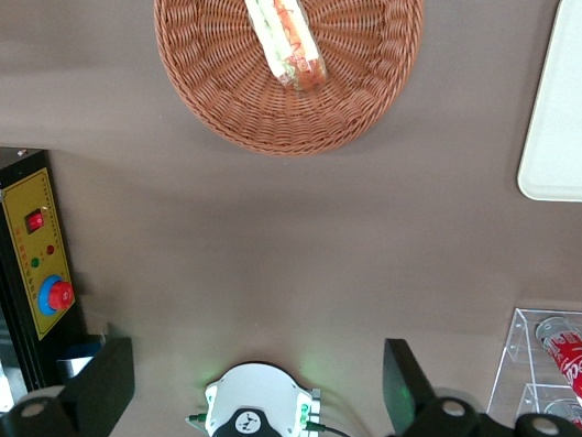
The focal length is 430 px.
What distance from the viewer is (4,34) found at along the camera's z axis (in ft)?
1.77

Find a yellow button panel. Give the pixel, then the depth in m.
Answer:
(32, 248), 0.576 m

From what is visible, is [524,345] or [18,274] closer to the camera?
[18,274]

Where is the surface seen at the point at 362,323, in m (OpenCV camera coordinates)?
(0.114, 0.167, 0.685)

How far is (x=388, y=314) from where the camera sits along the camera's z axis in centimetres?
67.3

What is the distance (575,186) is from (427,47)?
27.3 cm

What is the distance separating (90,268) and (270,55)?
1.539 ft

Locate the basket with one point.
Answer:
(215, 70)

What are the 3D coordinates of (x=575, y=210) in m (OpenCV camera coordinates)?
(0.386, -0.010, 0.573)

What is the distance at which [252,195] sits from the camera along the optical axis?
606mm

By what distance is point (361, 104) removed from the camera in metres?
0.51

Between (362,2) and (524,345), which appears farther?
(524,345)

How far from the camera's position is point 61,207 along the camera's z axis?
0.64 meters

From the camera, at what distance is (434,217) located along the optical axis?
596 millimetres

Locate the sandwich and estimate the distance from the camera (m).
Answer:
[282,21], 0.417 m

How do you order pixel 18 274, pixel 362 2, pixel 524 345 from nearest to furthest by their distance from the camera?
pixel 362 2 → pixel 18 274 → pixel 524 345

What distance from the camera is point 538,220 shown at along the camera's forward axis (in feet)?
1.92

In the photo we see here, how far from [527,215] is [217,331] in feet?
1.67

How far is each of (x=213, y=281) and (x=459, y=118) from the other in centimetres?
42.7

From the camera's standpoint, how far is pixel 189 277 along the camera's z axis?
0.68 m
